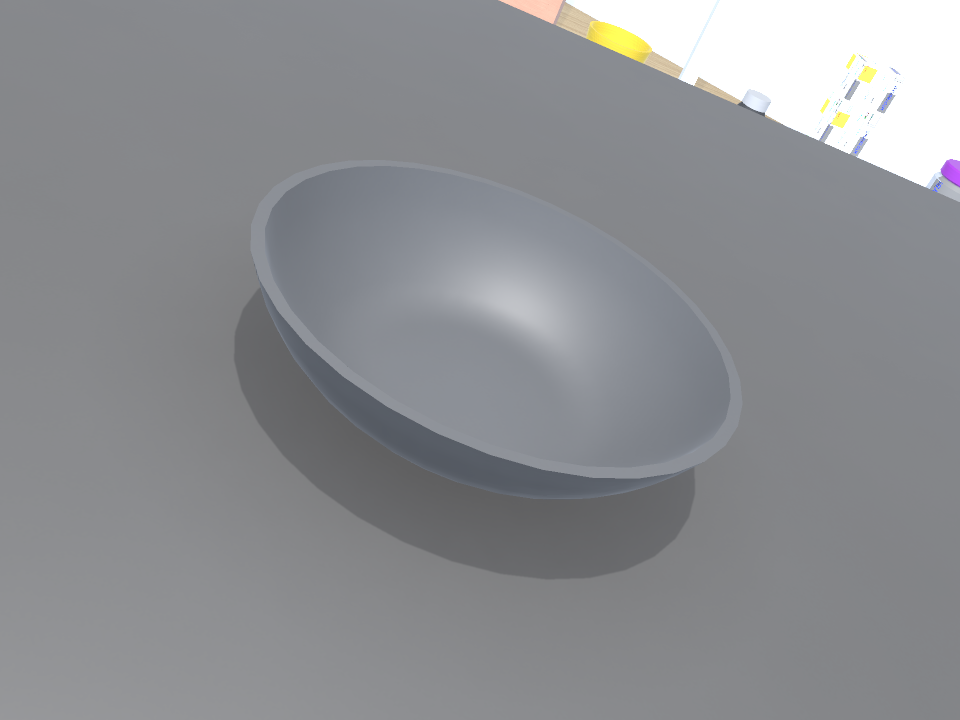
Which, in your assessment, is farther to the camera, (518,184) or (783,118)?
(783,118)

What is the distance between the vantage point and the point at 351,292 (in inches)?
10.15

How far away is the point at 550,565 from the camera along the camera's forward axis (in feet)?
0.71

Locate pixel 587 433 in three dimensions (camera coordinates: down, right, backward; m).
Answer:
(0.018, 0.026, -0.252)

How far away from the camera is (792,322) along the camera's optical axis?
359mm

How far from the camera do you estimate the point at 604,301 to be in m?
0.28

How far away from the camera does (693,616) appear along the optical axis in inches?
8.64

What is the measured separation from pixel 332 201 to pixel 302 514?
0.289ft

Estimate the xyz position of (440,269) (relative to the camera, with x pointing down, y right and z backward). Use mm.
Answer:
(-24, -11, -277)

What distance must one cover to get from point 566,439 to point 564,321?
4.3cm

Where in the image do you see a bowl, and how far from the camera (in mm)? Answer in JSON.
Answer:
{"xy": [490, 331], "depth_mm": 274}

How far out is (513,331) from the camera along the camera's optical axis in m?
0.28

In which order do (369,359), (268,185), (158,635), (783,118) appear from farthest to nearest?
(783,118), (268,185), (369,359), (158,635)

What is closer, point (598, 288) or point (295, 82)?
point (598, 288)

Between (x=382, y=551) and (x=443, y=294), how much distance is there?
0.304 ft

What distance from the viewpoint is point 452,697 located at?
0.591 feet

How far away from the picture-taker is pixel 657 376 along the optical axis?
0.854ft

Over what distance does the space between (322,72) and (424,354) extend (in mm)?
175
